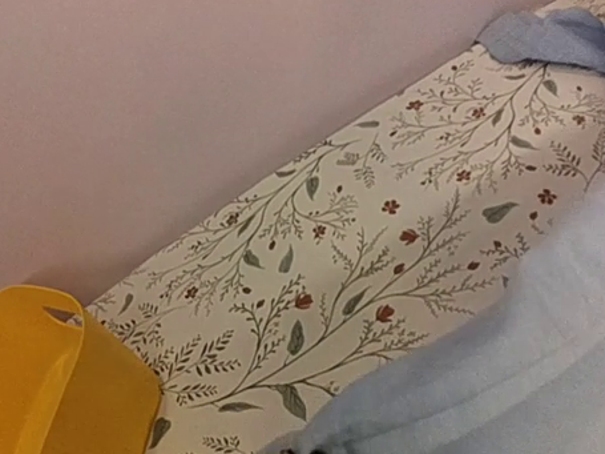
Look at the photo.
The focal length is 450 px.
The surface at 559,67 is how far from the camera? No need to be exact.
Roughly 44 cm

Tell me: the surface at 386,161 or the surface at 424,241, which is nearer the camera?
The surface at 424,241

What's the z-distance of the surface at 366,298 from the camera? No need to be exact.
Roughly 36 cm

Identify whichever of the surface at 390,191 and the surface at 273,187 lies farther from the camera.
The surface at 273,187

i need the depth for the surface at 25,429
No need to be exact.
Roughly 40 cm

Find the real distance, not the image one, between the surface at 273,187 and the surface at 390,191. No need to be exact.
Roughly 13 cm

